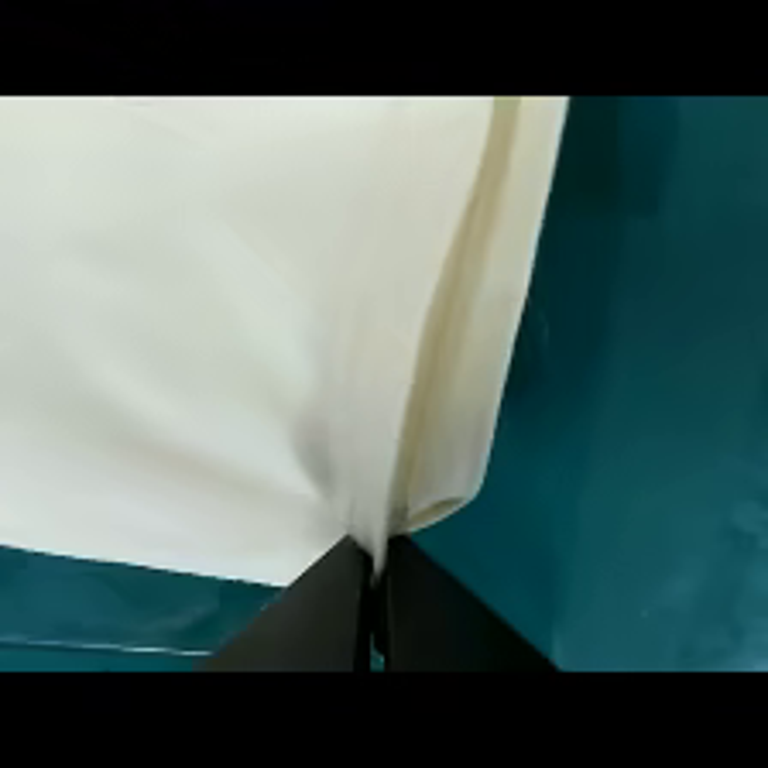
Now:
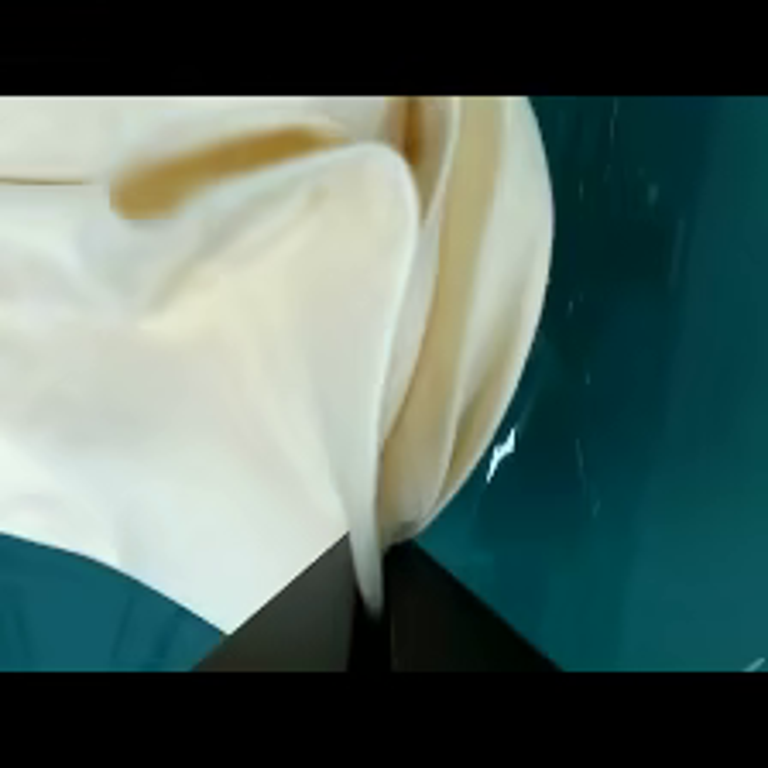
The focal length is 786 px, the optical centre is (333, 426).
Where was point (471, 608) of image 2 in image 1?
on the gripper
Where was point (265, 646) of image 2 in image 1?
on the gripper
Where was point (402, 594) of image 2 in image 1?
on the gripper
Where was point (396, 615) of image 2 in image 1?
on the gripper
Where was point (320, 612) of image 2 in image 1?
on the gripper
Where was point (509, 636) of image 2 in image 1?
on the gripper
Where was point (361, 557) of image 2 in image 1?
on the gripper
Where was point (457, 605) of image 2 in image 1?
on the gripper
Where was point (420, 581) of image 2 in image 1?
on the gripper
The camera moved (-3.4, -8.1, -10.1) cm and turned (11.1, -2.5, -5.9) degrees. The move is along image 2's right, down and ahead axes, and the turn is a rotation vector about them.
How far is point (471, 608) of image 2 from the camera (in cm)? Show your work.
Match in image 1: it moves with the camera, so can't triangulate
Depth ≈ 12.4 cm
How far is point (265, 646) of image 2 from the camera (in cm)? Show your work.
Match in image 1: it moves with the camera, so can't triangulate
Depth ≈ 11.2 cm
